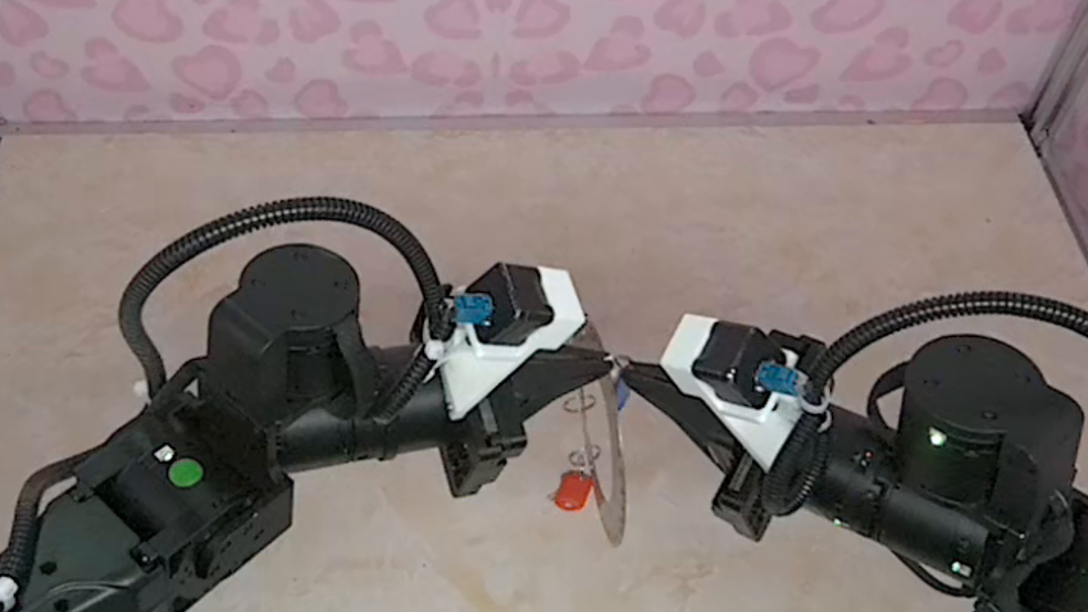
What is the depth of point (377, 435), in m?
0.580
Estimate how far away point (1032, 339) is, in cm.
105.1
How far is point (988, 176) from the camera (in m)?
1.201
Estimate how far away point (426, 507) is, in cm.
95.2
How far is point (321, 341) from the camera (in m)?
0.519
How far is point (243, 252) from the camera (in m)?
1.124
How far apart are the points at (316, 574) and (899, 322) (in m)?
0.565
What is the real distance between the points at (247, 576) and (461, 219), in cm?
40.7
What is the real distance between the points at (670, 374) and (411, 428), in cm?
13.4
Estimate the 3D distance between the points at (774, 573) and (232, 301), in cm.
58.9
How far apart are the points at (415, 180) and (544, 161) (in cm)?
13.7
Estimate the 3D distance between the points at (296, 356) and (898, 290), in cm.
75.7
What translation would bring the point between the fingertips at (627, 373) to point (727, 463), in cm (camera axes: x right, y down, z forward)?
4.6, 4.3, -4.6
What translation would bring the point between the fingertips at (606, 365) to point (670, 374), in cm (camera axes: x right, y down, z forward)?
1.8, -0.7, -9.1
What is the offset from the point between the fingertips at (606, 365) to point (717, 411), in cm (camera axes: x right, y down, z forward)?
4.0, 1.1, -9.4
